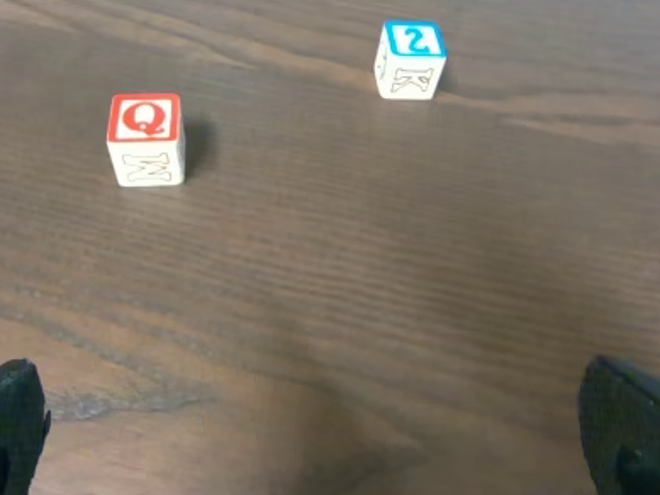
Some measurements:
Q1. Robot, how far forward along the gripper's pointing direction is the cube at (145, 139) from your fingertips?
A1. about 151 mm

Q2. In the left-right direction, how far is the cube at (145, 139) from the fingers?
A2. 68 mm left

